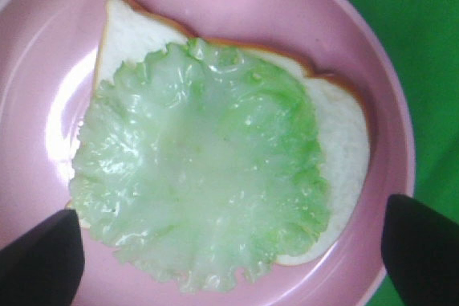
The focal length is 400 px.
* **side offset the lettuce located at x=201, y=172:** left: 0.010 m
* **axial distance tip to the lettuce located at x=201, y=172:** 0.059 m
